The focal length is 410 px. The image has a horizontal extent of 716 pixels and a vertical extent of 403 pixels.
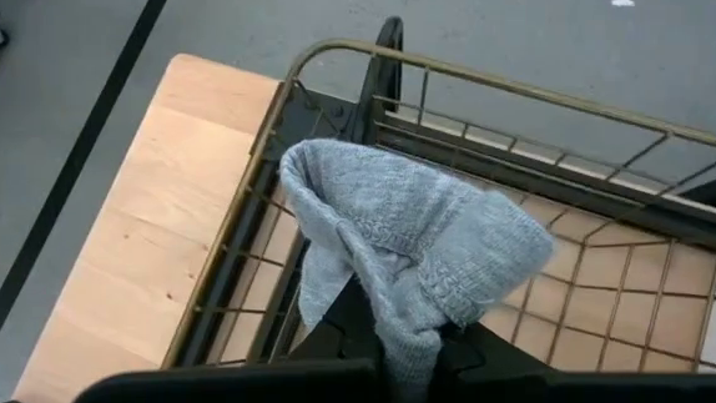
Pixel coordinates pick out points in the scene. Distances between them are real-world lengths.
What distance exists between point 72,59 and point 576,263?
141.5 centimetres

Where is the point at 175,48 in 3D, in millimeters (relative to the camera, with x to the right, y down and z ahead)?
(-531, -445, 1167)

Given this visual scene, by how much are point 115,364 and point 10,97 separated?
1.307 meters

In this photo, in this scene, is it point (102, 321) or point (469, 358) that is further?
point (102, 321)

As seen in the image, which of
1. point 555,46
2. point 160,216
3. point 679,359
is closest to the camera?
point 679,359

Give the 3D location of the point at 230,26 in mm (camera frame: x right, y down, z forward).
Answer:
(-368, -501, 1161)

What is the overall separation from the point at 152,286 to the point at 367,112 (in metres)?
0.196

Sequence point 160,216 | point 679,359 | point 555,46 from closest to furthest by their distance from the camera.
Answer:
point 679,359 → point 160,216 → point 555,46

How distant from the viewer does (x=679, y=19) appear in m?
1.014

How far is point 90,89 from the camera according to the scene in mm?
1141

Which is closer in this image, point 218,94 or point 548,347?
point 548,347

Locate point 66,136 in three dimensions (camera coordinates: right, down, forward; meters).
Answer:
(-0.822, -0.183, 1.116)

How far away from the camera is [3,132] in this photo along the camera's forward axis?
3.759ft

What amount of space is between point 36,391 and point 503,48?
3.626 ft

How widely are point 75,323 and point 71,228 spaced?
3.167ft

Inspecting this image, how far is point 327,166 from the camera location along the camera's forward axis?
0.098m

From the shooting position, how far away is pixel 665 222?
0.821 ft

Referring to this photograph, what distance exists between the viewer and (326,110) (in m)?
0.272

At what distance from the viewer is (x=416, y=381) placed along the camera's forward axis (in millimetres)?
70

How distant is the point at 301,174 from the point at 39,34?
1546 mm

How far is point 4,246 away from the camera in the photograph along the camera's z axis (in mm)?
1064

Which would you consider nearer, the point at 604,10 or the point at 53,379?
the point at 53,379

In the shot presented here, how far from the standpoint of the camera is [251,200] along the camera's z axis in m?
0.271
